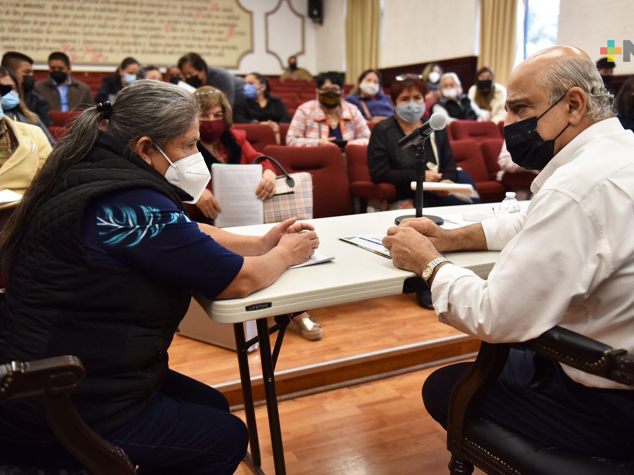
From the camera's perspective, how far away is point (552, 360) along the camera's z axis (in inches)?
37.2

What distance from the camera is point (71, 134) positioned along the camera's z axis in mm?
1148

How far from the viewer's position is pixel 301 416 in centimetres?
205

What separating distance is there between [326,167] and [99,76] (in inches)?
366

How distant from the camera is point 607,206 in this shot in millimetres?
947

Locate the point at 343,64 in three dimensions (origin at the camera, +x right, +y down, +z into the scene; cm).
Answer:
(63, -411, 1236)

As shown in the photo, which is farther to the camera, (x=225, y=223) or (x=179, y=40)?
(x=179, y=40)

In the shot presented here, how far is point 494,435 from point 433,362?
1.43 meters

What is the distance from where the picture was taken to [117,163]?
110 cm

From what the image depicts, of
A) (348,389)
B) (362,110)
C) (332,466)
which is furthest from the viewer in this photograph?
(362,110)

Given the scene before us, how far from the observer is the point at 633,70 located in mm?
6228

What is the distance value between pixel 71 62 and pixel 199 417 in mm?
11771

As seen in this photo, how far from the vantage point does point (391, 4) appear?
34.0 feet

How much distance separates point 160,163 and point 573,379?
40.3 inches

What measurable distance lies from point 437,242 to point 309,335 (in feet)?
4.27

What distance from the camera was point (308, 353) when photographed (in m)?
2.43

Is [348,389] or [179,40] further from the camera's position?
[179,40]

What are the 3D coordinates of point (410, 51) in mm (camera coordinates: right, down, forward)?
(1807, -3588, 10017)

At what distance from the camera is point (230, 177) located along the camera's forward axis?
252 cm

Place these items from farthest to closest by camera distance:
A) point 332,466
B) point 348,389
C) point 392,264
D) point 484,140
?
point 484,140 → point 348,389 → point 332,466 → point 392,264

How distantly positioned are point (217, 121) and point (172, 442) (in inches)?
76.9

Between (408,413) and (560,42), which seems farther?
(560,42)

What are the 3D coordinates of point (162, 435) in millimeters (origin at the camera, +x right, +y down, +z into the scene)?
(-313, 402, 1069)
